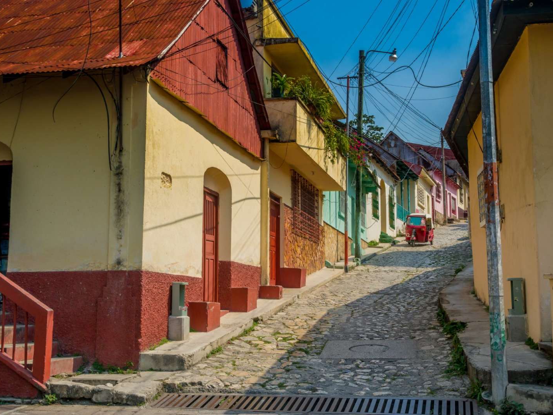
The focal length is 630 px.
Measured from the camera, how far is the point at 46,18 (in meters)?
10.3

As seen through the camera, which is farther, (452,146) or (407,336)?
(452,146)

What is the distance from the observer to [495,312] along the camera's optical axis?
6.56 metres

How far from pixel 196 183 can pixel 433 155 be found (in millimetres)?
41950

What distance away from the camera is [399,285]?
55.1 ft

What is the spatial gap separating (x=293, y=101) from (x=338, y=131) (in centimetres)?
430

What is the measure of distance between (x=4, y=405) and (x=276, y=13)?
11049 mm

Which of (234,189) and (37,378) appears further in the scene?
(234,189)

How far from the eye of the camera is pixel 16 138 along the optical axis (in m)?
9.10

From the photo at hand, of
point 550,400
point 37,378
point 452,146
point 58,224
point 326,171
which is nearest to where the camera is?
point 550,400

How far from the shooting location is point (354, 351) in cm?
959

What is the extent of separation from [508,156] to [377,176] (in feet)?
69.4

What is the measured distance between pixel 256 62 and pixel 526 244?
8364mm

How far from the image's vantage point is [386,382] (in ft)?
25.8

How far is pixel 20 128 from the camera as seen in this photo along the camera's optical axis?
358 inches

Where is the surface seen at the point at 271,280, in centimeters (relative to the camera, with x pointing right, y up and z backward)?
(-12, -181, -1560)

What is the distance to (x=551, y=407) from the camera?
6112 mm

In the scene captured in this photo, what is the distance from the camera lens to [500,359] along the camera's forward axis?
6.41 m

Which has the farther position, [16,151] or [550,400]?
[16,151]

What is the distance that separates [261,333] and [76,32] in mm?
5737

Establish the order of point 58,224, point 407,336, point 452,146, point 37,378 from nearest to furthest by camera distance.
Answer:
1. point 37,378
2. point 58,224
3. point 407,336
4. point 452,146

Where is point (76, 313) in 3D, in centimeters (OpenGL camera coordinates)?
(-271, -144, -854)

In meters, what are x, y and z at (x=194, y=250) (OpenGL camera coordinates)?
(-1.33, -0.69, -10.19)
